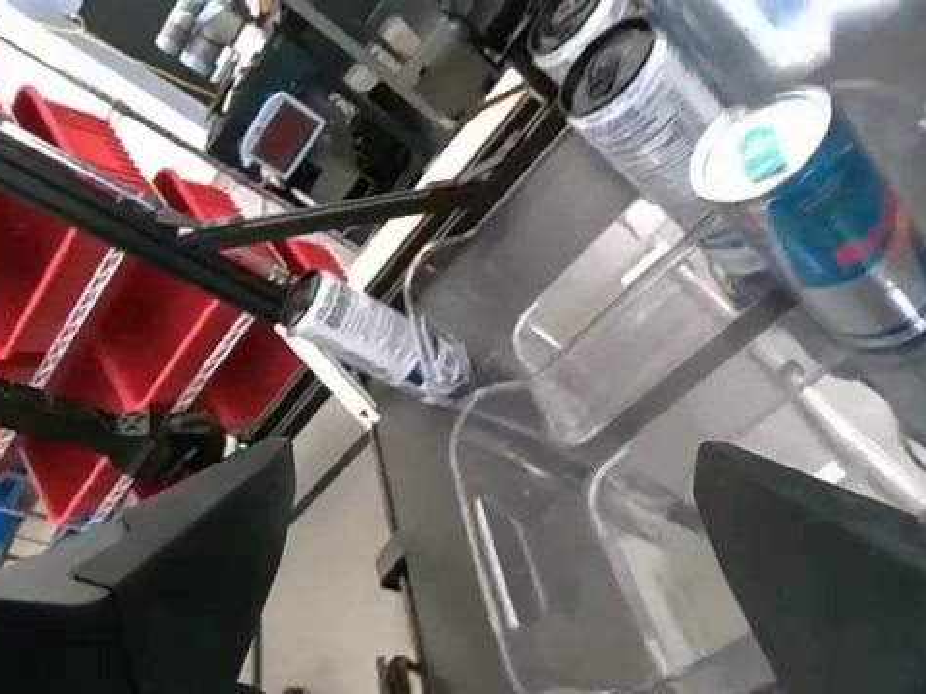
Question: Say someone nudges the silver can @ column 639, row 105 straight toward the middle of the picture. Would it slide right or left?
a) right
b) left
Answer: b

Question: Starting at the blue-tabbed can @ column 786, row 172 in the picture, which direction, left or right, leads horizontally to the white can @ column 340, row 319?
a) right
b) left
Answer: b

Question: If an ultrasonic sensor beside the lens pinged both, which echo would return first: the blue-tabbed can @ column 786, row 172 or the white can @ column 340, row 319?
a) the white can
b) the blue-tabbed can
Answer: b

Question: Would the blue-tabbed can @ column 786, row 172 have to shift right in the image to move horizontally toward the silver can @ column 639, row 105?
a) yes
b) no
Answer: b

